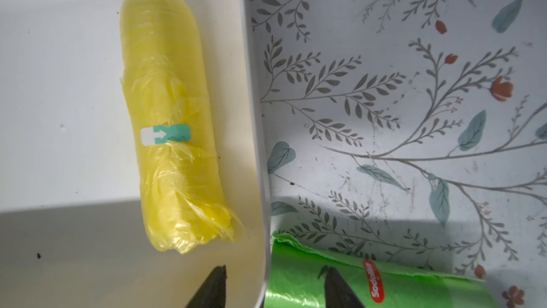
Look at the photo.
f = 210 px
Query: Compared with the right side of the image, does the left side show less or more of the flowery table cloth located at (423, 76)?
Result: less
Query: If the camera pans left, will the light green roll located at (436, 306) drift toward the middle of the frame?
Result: no
